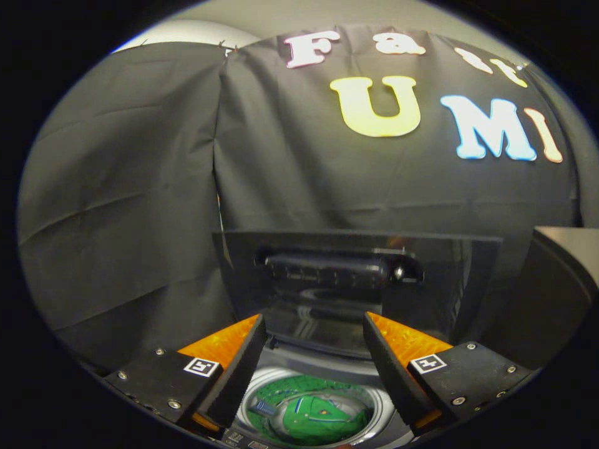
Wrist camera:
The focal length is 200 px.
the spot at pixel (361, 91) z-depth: 573 mm
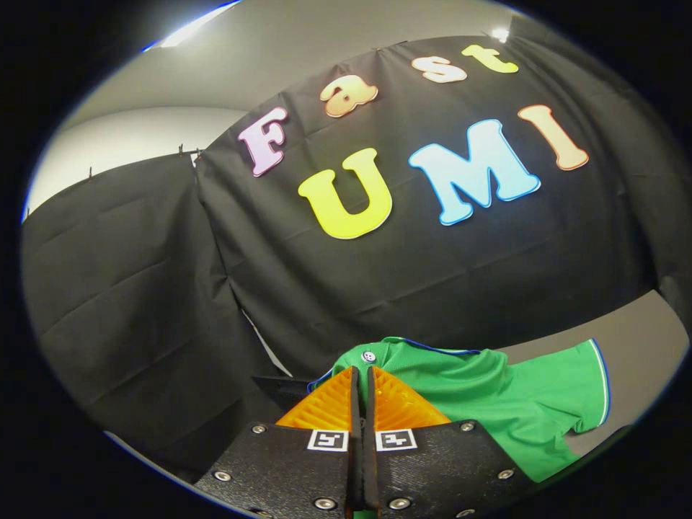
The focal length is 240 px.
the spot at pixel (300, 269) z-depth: 880 mm
